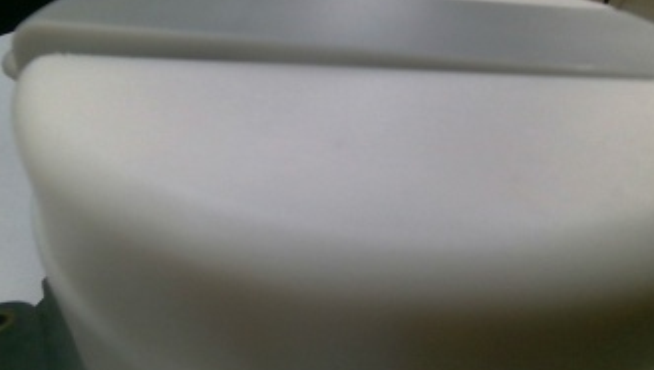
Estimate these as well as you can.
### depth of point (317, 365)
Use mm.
48 mm

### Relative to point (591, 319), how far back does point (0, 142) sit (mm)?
190 mm

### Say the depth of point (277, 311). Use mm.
47 mm

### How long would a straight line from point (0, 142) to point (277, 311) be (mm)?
277 mm

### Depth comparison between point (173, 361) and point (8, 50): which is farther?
Point (8, 50)

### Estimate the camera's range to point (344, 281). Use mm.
47 mm

